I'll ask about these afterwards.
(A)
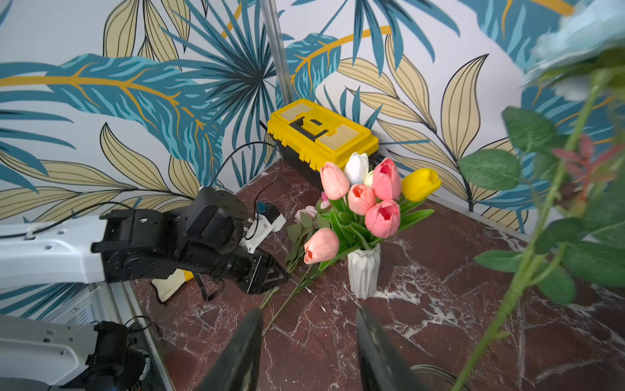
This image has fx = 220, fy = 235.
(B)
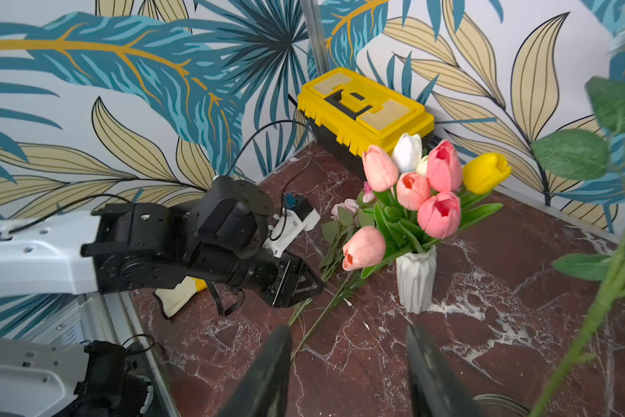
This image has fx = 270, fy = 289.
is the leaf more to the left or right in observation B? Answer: right
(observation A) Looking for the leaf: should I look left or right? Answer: right
